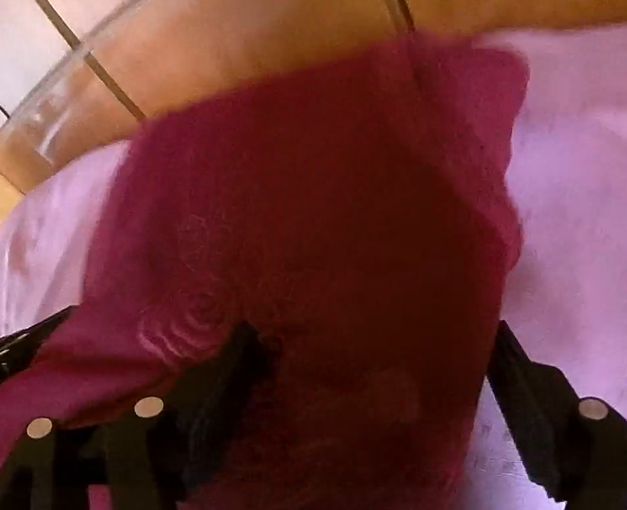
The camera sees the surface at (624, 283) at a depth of 114 mm.
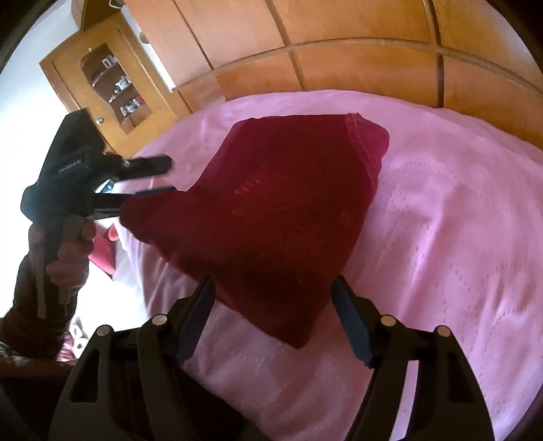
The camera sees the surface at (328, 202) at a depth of 176 mm.
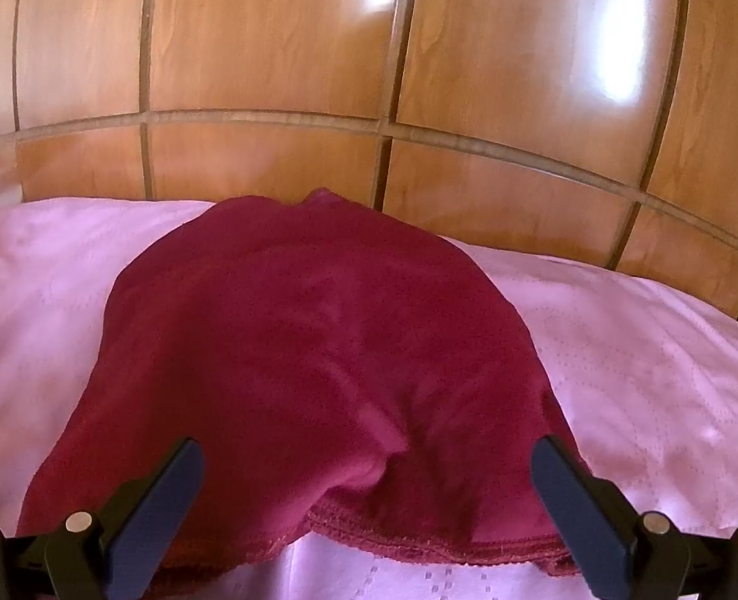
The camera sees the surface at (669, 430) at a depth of 271 mm.
